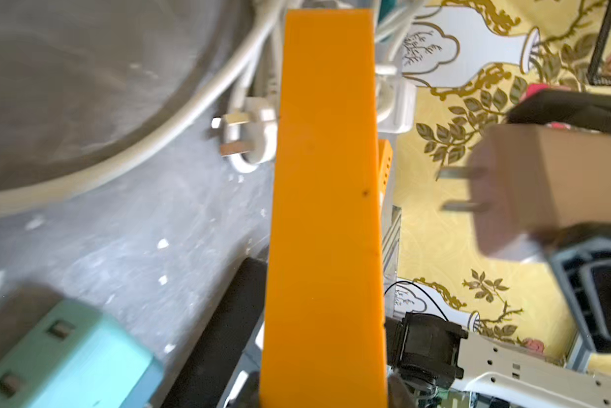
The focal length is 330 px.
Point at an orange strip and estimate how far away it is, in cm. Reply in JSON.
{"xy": [307, 404], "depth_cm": 7.3}
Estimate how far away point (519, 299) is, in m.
0.72
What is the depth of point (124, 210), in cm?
14.3
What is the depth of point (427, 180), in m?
0.70
